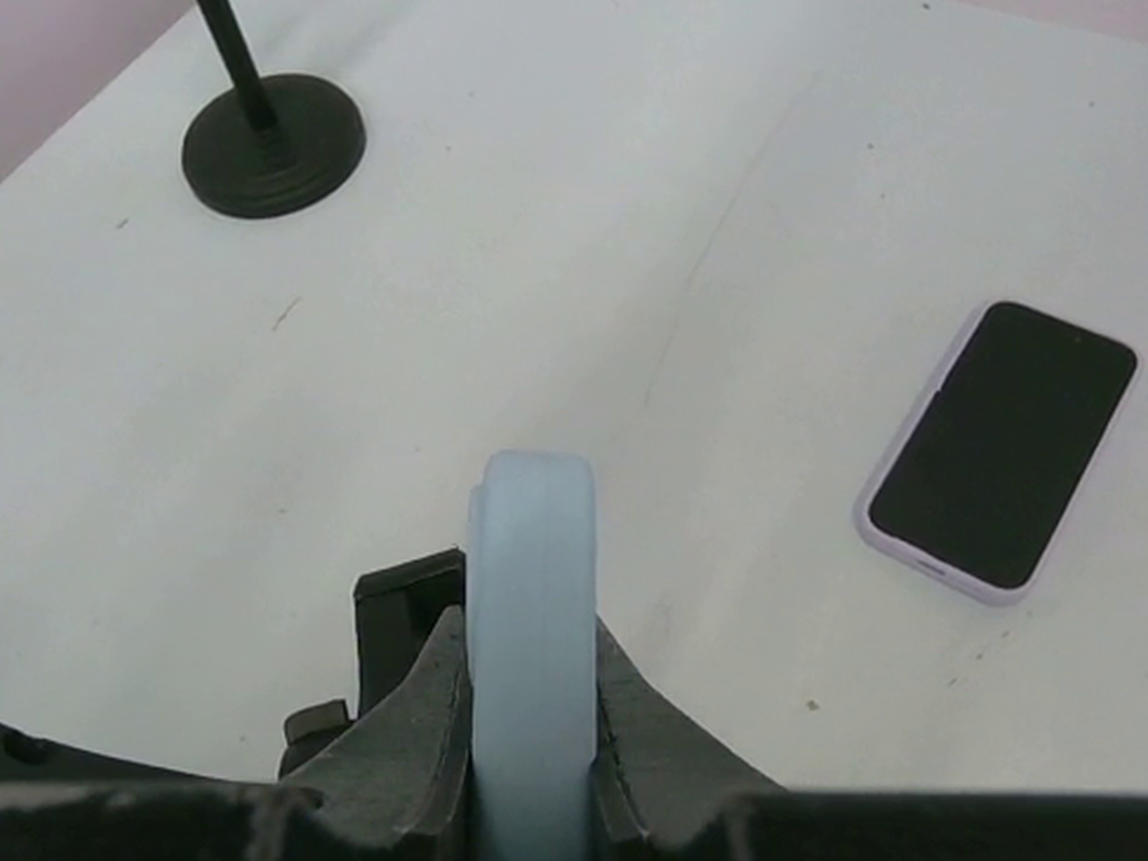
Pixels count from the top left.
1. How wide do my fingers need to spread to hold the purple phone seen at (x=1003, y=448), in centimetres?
Around 7 cm
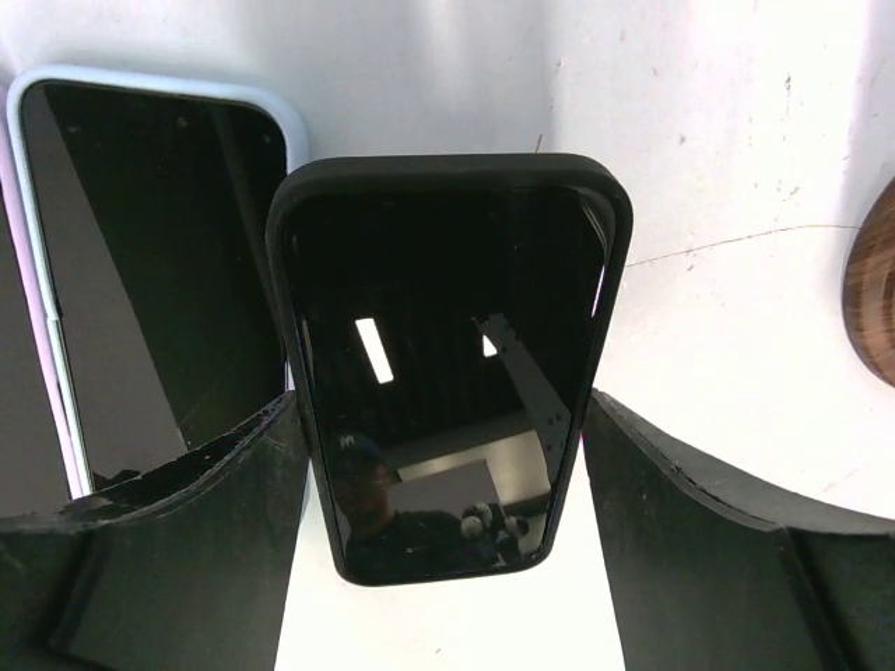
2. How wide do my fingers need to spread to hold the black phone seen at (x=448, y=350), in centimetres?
Around 8 cm
